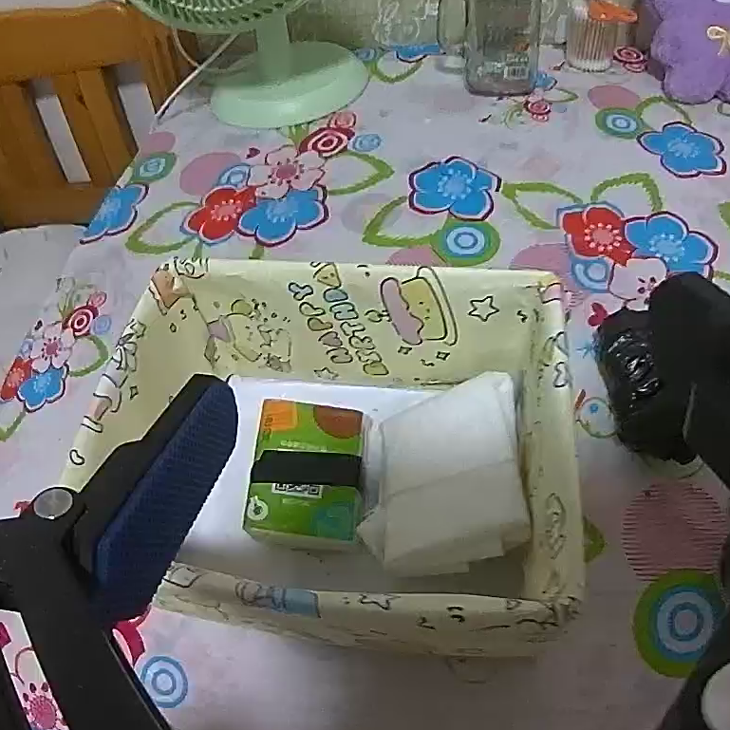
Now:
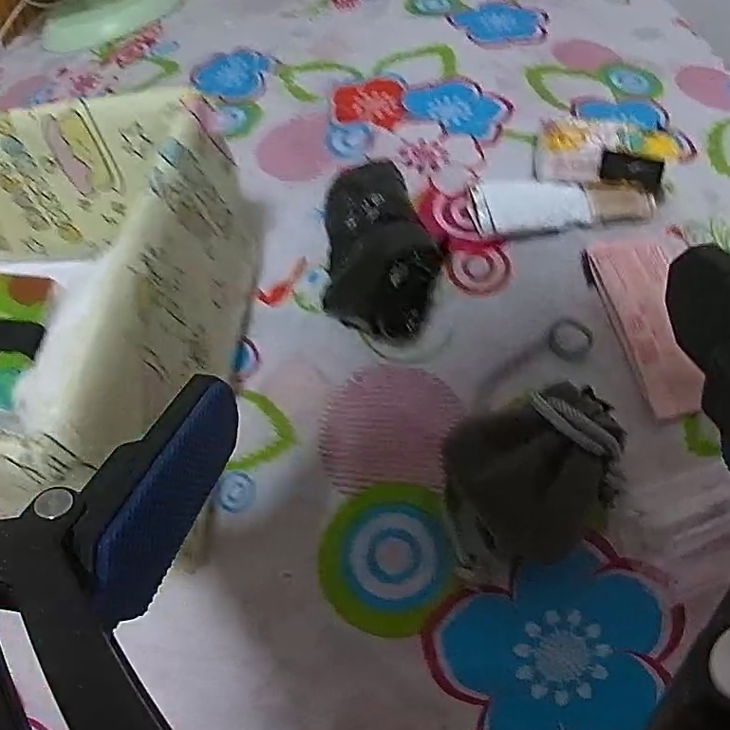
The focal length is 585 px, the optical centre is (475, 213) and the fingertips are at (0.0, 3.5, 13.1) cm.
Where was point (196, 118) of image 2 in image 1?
[561, 301]
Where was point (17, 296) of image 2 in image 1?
[327, 429]
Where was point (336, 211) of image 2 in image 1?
[609, 350]
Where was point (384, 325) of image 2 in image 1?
[666, 453]
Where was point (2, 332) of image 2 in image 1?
[321, 466]
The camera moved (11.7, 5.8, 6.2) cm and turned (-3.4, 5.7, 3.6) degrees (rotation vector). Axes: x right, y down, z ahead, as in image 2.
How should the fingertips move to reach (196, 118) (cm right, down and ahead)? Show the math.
In image 1: (561, 301)
Lens distortion: too large to triangulate
Estimated depth ≈ 19.8 cm
Right of the camera ≈ -10.4 cm
Down from the camera ≈ -3.6 cm
From the fingertips = (right, down, depth) − fingertips = (-10.4, -3.6, 19.8) − (0.0, 3.5, 13.1) = (-10.4, -7.1, 6.7) cm
Between the fingers? no
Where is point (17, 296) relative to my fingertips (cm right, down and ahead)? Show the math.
In image 1: (327, 429)
Lens distortion: too large to triangulate
Estimated depth ≈ 20.6 cm
Right of the camera ≈ -21.1 cm
Down from the camera ≈ 3.8 cm
From the fingertips = (right, down, depth) − fingertips = (-21.1, 3.8, 20.6) − (0.0, 3.5, 13.1) = (-21.1, 0.3, 7.5) cm
Between the fingers? no
